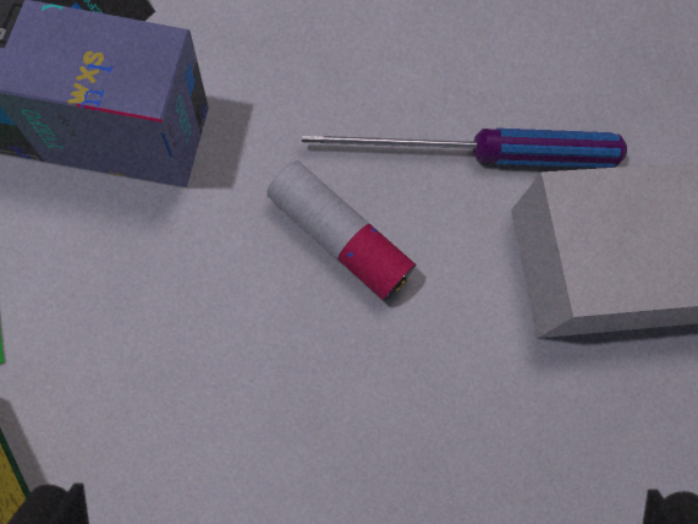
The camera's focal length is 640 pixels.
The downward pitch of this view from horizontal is 71 deg.
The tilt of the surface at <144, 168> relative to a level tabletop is 90 deg.
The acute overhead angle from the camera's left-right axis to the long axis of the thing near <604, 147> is 0 deg.
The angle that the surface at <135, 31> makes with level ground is 0 deg.
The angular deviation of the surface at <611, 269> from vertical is 90 deg.
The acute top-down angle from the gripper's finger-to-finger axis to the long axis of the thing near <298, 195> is 42 deg.
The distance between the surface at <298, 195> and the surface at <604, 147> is 0.14 metres.
